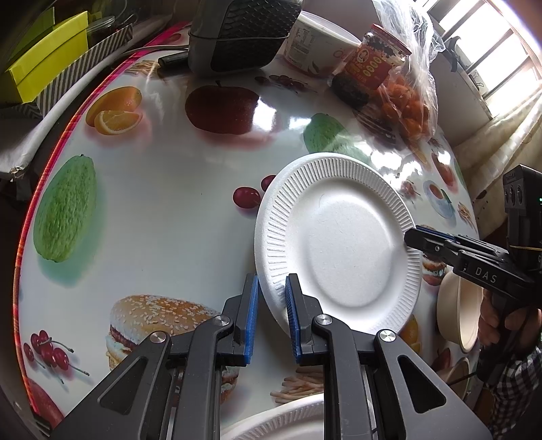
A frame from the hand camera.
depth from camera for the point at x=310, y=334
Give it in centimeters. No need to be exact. 7 cm
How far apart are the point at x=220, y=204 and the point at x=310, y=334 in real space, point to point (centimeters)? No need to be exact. 11 cm
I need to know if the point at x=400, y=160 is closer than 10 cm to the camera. no
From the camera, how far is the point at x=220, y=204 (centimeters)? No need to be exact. 15 cm
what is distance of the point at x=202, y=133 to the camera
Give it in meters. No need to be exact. 0.16 m
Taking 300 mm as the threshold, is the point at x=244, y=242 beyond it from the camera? no
